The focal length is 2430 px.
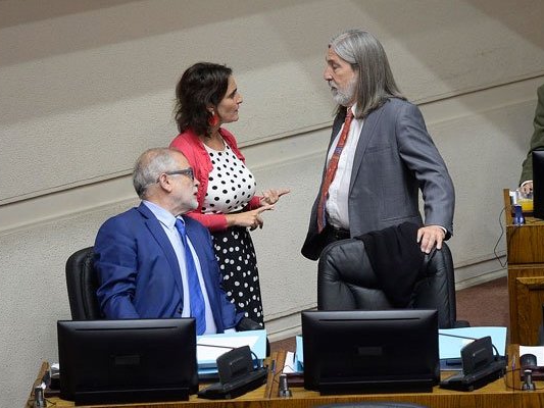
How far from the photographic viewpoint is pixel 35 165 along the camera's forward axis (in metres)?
11.4

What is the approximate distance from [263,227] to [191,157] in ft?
10.5

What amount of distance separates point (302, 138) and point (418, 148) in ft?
13.3

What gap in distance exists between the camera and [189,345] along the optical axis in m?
7.01

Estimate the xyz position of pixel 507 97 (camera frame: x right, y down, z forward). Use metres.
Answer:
(1.46, -0.66, 15.05)

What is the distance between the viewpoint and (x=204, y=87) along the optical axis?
10.0m

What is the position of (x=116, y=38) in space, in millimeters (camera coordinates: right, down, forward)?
(-754, -806, 11785)

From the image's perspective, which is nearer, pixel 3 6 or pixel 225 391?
pixel 225 391

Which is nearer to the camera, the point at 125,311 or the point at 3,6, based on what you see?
the point at 125,311

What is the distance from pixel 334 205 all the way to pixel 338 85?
0.50 m

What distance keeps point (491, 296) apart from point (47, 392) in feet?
23.9

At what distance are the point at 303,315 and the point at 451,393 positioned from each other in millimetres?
490

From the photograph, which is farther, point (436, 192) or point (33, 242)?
point (33, 242)

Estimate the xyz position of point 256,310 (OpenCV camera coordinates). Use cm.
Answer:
(-7, 46, 1041)

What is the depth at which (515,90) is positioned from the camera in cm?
1509

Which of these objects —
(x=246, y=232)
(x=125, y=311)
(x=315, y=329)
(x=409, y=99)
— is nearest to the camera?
(x=315, y=329)

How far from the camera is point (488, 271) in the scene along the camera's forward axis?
1518 cm

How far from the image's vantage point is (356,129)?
31.8 ft

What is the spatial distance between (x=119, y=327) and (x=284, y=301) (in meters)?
6.45

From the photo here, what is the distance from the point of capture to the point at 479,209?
49.2 feet

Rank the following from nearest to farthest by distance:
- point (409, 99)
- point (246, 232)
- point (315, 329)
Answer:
1. point (315, 329)
2. point (246, 232)
3. point (409, 99)

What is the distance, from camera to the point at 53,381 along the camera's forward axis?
7.46m

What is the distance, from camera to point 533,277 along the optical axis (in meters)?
10.5
